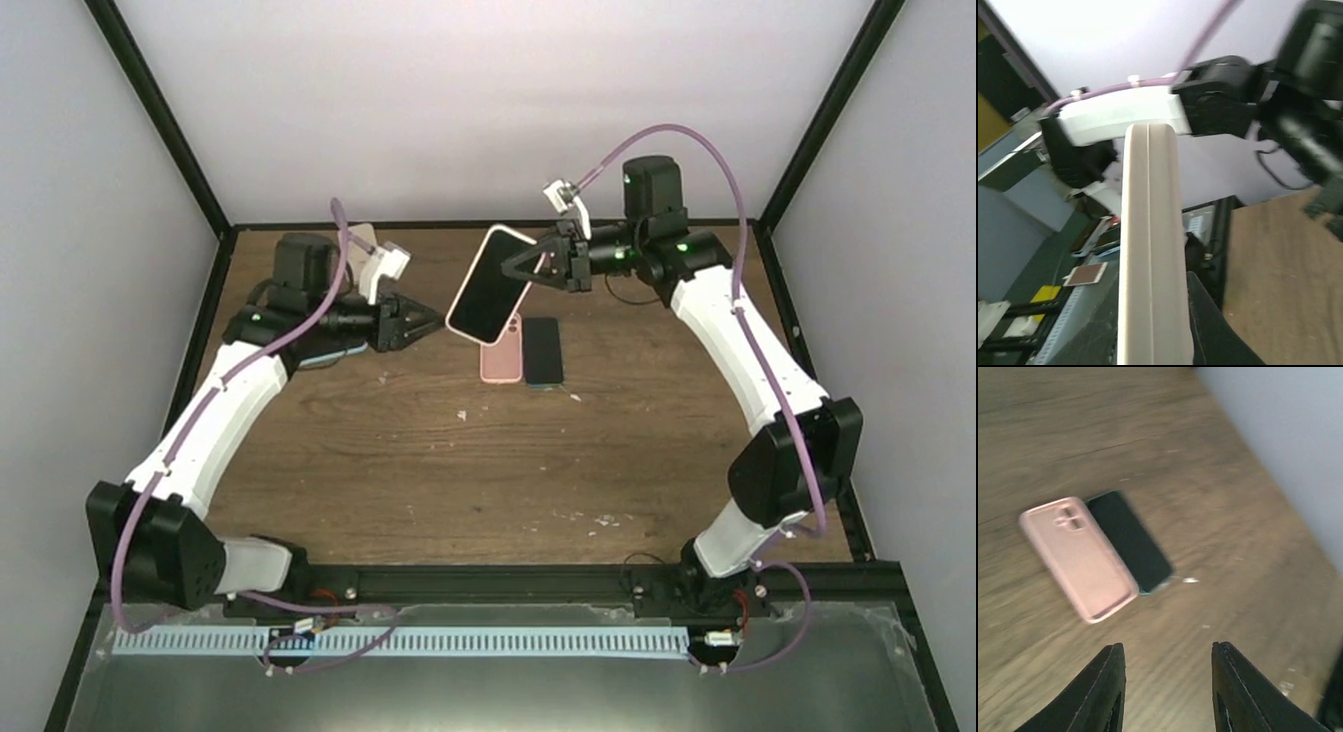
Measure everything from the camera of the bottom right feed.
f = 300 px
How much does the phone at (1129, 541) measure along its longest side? 0.147 m
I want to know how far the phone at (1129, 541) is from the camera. 0.403 m
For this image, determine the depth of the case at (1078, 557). 0.358 m
